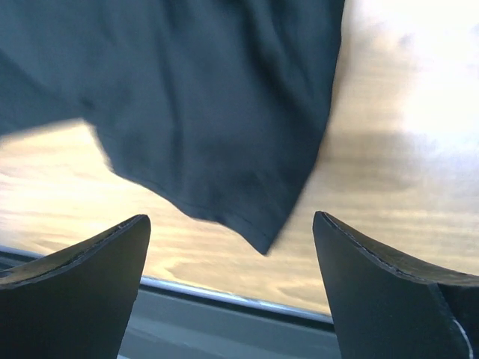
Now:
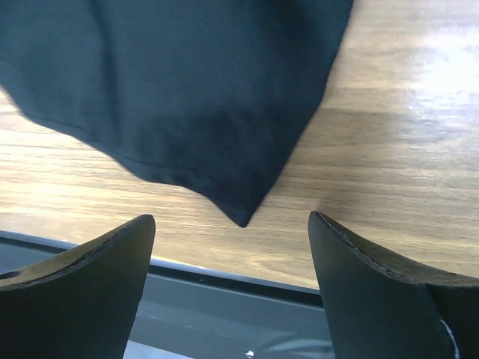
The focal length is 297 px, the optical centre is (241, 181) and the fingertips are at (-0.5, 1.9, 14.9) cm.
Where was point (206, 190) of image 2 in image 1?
[237, 227]
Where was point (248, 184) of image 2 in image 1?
[268, 221]
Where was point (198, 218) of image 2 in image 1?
[231, 250]
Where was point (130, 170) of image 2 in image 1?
[183, 212]
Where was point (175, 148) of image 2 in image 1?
[215, 194]
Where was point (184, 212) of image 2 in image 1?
[221, 246]
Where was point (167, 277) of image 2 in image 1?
[201, 304]
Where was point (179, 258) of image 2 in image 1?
[213, 285]
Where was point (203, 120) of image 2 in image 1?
[236, 174]
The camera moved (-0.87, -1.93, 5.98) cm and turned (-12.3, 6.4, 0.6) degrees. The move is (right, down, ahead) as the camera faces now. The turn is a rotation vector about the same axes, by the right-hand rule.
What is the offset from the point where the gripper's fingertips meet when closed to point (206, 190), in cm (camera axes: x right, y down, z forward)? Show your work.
Same point in image 1: (237, 227)
Lens distortion: small
With the camera's turn undone = (237, 227) rotated by (12.3, -6.4, -0.6) degrees = (204, 163)
Shift in y = 163 - 190 = -27 px
Pixels from centre = 163 - 181 = -18 px
Depth = (focal length · move down - pixels from centre · move ahead) / shift = (297 · (-1.93) - (-18) · 5.98) / (-27) = (-573.21 - (-107.64)) / (-27) = -465.57 / (-27) = 17.2 cm
Right of the camera = (x - centre x) · depth / focal length = (206 - 241) · 17.2 / 297 = -2.0 cm
Down from the camera = (y - centre y) · depth / focal length = (190 - 181) · 17.2 / 297 = 0.5 cm
Offset = (right, down, depth) - fingertips = (-2.0, 0.5, 17.2) - (-0.5, 1.9, 14.9) = (-1.5, -1.4, 2.3) cm
Between the fingers? no
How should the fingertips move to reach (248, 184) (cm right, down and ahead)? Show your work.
Same point in image 1: (268, 221)
Lens distortion: small
With the camera's turn undone = (268, 221) rotated by (12.3, -6.4, -0.6) degrees = (235, 157)
Shift in y = 157 - 184 = -27 px
Pixels from centre = 157 - 181 = -24 px
Depth = (focal length · move down - pixels from centre · move ahead) / shift = (297 · (-1.93) - (-24) · 5.98) / (-27) = (-573.21 - (-143.52)) / (-27) = -429.69 / (-27) = 15.9 cm
Right of the camera = (x - centre x) · depth / focal length = (248 - 241) · 15.9 / 297 = 0.4 cm
Down from the camera = (y - centre y) · depth / focal length = (184 - 181) · 15.9 / 297 = 0.2 cm
Offset = (right, down, depth) - fingertips = (0.4, 0.2, 15.9) - (-0.5, 1.9, 14.9) = (0.9, -1.7, 1.0) cm
Between the fingers? no
